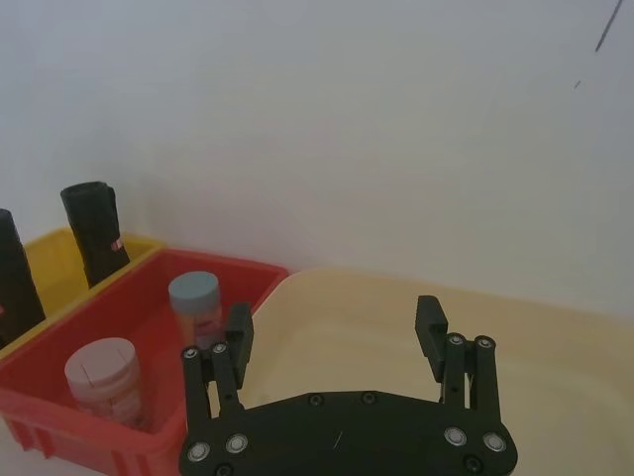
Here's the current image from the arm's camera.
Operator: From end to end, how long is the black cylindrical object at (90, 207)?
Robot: Best guess, 106 millimeters.
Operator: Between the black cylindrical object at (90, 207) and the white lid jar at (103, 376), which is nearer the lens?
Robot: The nearer one is the white lid jar.
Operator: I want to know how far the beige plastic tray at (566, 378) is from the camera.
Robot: About 377 millimeters.
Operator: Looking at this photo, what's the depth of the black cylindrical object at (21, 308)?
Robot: 378 millimeters, roughly.
